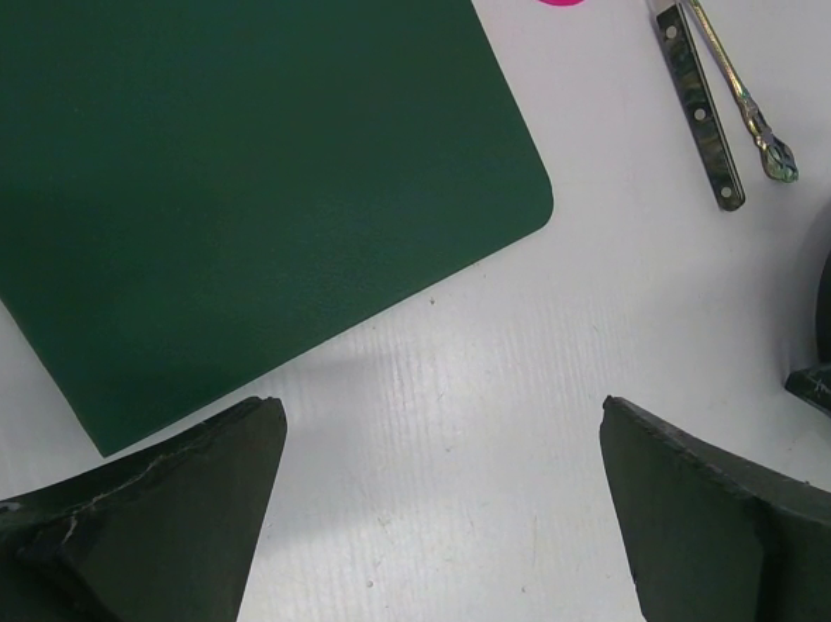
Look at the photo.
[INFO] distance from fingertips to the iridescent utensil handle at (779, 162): 31.1 centimeters.
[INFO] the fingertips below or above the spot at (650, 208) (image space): Below.
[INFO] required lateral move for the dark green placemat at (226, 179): Left.
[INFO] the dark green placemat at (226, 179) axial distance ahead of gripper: 9.7 centimeters.
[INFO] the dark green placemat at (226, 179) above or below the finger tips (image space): Above.
